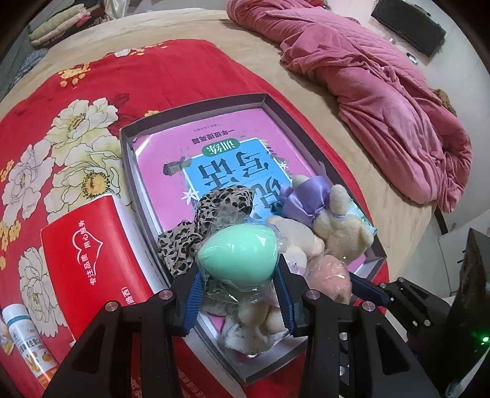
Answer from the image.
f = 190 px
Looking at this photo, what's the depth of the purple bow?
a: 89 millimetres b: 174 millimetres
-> b
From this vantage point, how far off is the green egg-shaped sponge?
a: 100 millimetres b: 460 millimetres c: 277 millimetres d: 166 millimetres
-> a
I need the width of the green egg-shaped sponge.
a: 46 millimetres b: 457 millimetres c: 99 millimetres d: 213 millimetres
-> a
